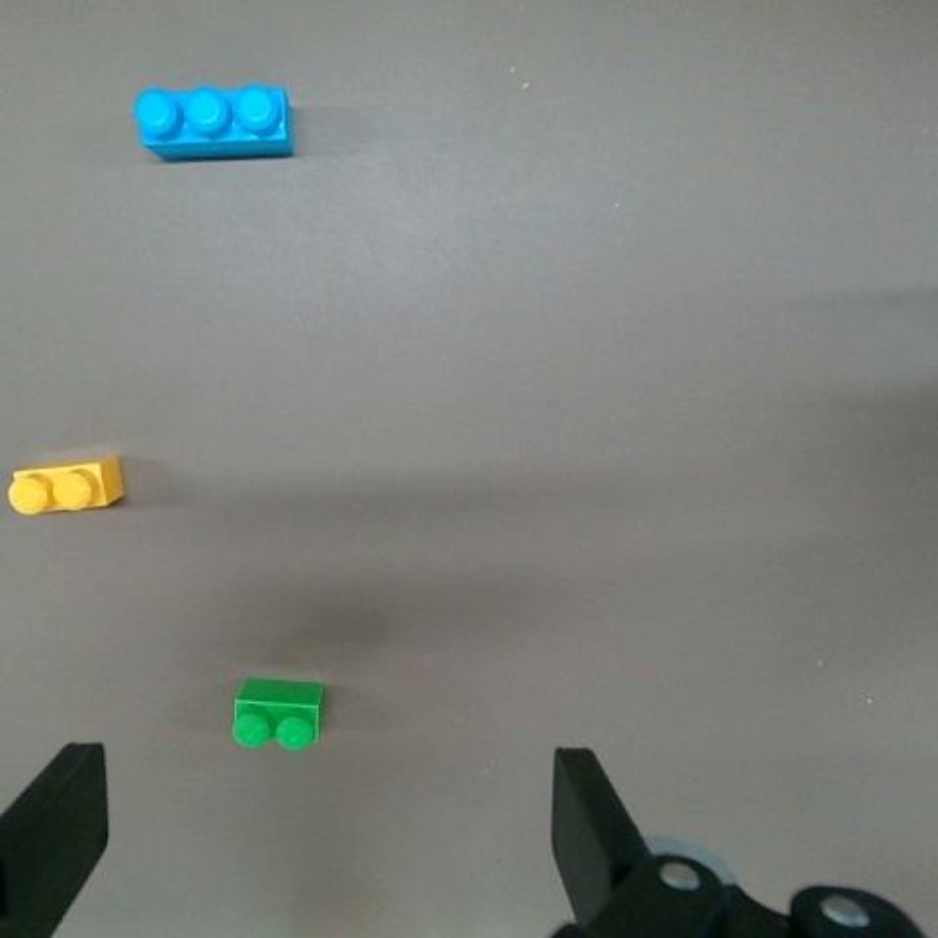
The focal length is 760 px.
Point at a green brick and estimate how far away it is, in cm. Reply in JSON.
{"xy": [272, 708], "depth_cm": 56.1}
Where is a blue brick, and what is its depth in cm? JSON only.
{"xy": [208, 122], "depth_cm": 47.5}
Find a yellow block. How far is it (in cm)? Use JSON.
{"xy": [73, 487], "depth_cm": 51.7}
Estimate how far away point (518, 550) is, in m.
0.576
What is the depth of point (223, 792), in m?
0.618
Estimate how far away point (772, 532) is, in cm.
57.1
